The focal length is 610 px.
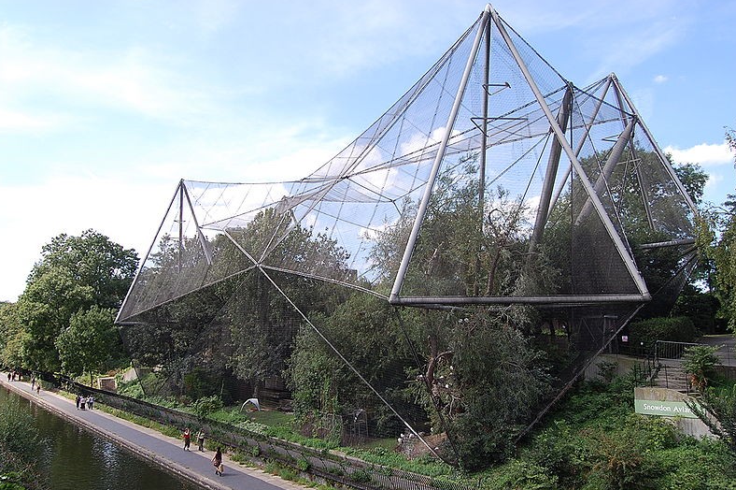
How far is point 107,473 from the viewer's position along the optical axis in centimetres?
1801

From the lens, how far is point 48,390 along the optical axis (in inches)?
1626

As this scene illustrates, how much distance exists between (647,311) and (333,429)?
11817 millimetres

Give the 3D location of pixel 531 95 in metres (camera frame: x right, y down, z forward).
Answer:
(3.88, -3.52, 14.33)

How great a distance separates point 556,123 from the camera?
1322 centimetres

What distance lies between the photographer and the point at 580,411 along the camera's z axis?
53.7ft

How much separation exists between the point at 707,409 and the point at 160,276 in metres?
21.4

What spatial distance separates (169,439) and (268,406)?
4310mm

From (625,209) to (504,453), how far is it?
9562 mm

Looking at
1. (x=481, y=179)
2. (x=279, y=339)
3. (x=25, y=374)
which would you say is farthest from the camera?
(x=25, y=374)

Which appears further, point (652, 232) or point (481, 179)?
point (652, 232)

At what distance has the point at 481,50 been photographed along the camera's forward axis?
14.4 m

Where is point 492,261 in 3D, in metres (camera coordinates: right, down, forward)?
(2.97, 0.39, 14.44)

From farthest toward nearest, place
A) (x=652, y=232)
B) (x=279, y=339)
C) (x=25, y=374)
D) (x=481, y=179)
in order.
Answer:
(x=25, y=374) → (x=279, y=339) → (x=652, y=232) → (x=481, y=179)

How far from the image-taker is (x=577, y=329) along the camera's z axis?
15704 millimetres

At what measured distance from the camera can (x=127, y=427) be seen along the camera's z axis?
25827mm

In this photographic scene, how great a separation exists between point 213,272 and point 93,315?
17752 millimetres

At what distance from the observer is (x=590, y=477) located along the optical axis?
11740mm

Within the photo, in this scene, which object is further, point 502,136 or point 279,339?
point 279,339

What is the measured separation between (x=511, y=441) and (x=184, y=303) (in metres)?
18.2

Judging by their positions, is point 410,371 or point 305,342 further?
point 305,342

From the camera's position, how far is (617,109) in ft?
58.3

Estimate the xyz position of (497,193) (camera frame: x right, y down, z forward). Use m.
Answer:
(3.01, -1.21, 14.11)
